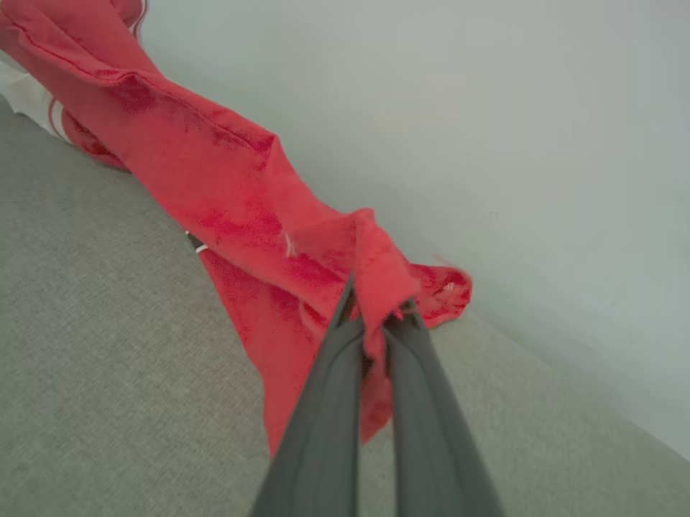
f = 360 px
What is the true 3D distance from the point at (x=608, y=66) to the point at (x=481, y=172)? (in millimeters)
136
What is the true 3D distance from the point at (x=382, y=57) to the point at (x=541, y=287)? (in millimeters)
309
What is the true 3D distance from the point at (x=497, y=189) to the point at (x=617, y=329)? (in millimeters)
218
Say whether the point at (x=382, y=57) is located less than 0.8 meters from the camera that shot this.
Yes.
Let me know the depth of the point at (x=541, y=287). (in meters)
0.397
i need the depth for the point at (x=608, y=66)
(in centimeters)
24.7
